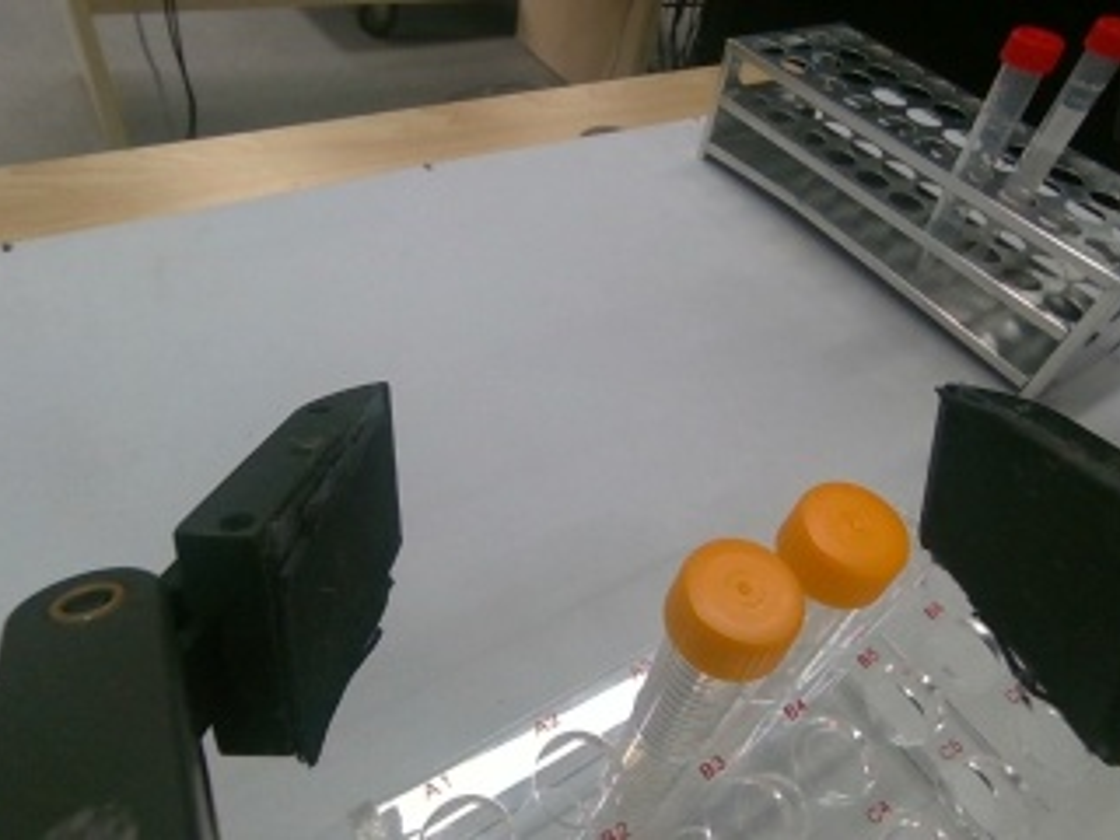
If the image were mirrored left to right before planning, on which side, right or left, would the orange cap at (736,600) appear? left
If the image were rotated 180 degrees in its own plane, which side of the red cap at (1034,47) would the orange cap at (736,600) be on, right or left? right
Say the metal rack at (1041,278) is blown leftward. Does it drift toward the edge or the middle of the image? the middle
